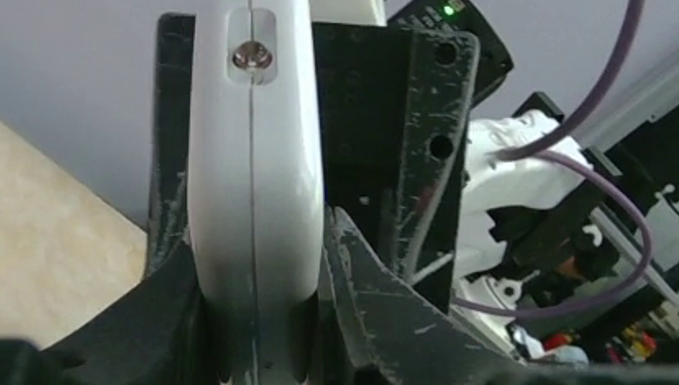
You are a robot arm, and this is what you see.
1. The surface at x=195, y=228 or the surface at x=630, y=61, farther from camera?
the surface at x=630, y=61
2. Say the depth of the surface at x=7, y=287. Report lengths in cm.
58.6 cm
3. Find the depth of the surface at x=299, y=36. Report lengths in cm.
10.4 cm
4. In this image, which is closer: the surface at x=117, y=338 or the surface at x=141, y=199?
the surface at x=117, y=338
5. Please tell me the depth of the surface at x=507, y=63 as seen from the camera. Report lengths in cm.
32.6 cm
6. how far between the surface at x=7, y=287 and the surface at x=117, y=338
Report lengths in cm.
56.7 cm
